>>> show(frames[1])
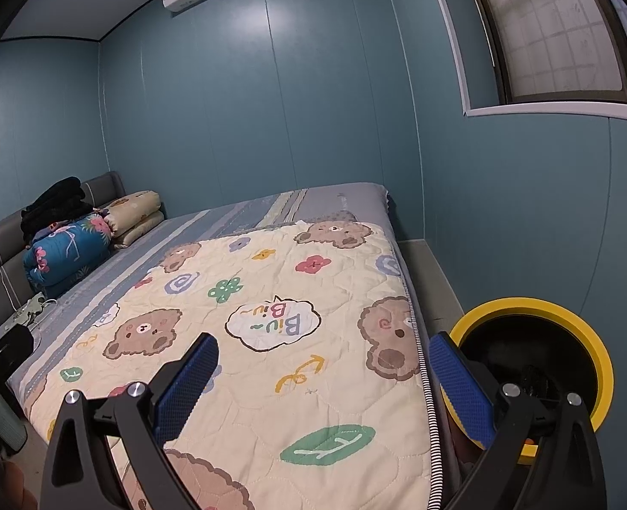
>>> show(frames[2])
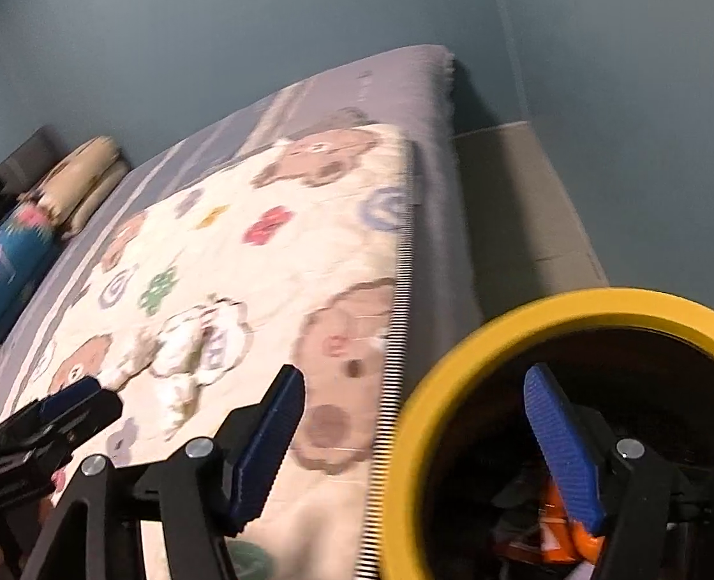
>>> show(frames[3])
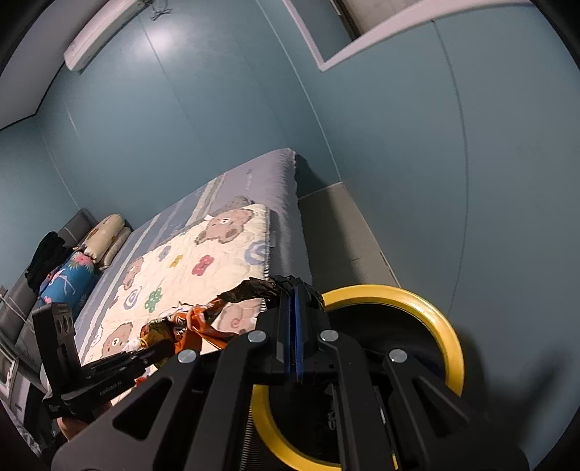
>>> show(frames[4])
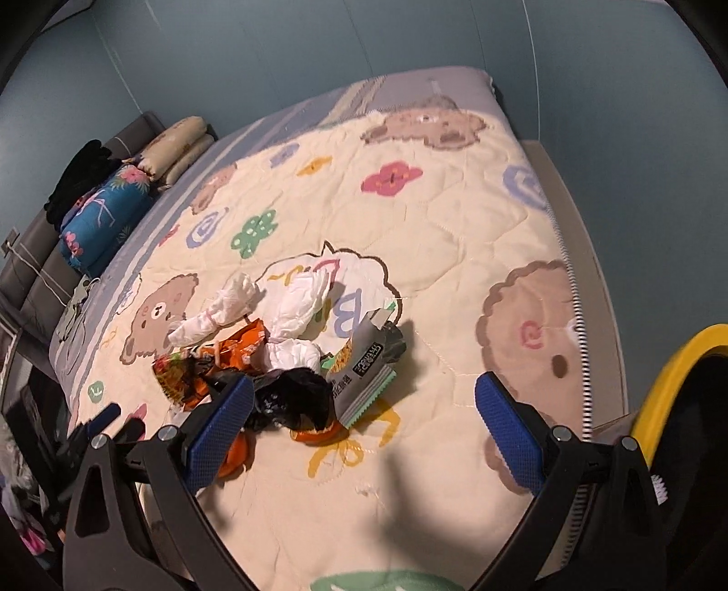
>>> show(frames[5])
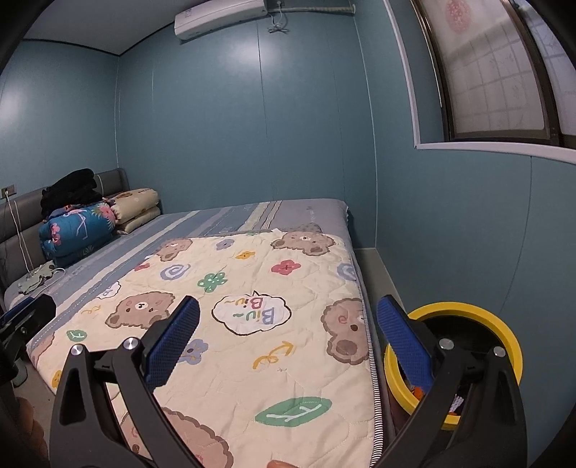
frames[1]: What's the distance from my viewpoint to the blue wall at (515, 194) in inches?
21.7 in
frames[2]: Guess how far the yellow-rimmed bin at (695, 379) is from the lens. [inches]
7.7 in
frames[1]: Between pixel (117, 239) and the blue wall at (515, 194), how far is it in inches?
85.0 in
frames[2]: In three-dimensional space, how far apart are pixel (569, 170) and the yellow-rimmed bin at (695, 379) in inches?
38.1 in
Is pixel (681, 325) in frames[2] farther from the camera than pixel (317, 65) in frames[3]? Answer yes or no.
no
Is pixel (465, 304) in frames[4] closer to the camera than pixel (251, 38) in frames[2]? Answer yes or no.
yes
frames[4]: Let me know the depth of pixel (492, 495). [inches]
5.1 in
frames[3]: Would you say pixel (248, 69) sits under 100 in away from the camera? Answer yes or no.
yes
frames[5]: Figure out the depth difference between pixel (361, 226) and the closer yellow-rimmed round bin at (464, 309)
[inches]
59.7 in
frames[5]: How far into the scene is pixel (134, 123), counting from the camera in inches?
70.0 in
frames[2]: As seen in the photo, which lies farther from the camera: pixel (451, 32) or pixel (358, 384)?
pixel (451, 32)
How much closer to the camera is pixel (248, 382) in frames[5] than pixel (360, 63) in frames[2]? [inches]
41.4 in
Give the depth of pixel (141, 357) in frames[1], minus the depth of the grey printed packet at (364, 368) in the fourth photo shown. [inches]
10.5 in
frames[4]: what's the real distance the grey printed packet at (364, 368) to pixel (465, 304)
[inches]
4.0 in
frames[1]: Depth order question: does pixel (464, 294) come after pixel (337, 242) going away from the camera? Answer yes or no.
yes
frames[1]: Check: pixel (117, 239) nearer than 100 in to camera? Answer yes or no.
yes
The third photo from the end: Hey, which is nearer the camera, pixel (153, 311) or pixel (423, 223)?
pixel (423, 223)
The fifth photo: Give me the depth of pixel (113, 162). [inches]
75.5 in
